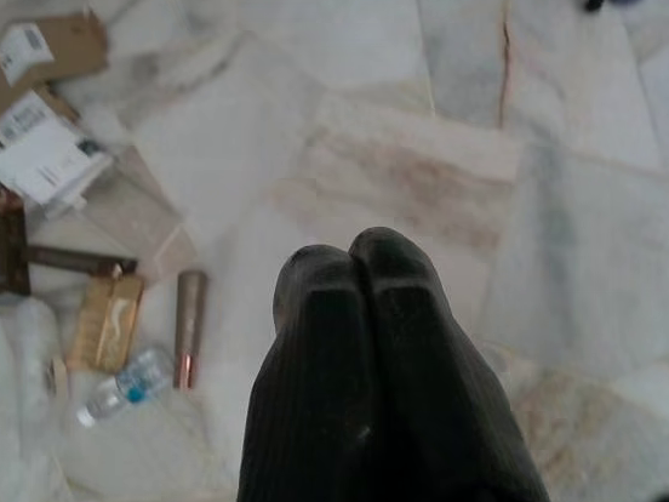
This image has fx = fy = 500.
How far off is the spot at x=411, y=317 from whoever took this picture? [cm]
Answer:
It's 6.5 cm away.
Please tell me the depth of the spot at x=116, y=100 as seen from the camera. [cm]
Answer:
Roughly 85.9 cm from the viewpoint.
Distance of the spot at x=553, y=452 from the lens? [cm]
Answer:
It's 63.7 cm away.
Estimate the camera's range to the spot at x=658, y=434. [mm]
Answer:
Depth: 637 mm.
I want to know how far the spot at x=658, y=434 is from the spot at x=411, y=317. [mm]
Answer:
Somewhere around 731 mm.
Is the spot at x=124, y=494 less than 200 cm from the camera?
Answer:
Yes
